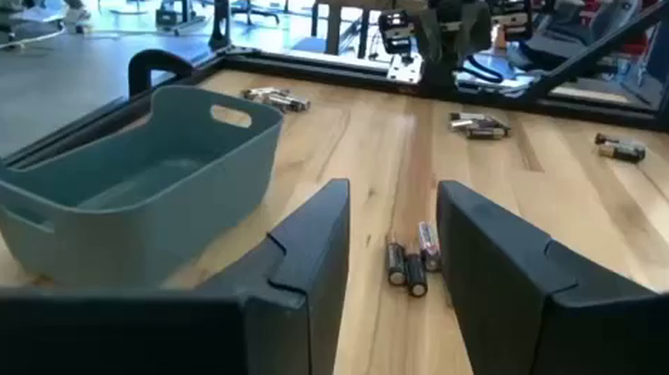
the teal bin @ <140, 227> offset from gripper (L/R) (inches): 5.0 left
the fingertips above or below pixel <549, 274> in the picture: above
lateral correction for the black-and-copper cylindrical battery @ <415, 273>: right
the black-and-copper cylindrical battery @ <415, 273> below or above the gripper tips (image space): below
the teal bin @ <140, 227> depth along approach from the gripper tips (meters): 0.117
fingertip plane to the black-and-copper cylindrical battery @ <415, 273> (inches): 6.3
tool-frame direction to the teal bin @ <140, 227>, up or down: down
